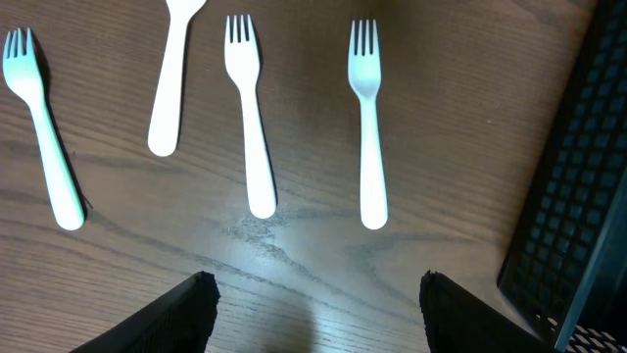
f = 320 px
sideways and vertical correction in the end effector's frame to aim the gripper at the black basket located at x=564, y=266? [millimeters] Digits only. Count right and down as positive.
+163, +71
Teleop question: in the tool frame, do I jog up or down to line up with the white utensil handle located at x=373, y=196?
down
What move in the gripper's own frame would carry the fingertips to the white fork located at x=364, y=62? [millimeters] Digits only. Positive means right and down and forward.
+38, -44, +187
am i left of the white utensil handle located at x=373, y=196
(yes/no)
yes
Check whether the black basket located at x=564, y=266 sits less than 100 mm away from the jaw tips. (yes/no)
no
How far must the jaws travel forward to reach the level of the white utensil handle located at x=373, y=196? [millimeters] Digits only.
157
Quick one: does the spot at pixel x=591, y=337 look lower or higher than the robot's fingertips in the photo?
lower
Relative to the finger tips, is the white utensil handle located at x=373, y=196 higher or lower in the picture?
higher
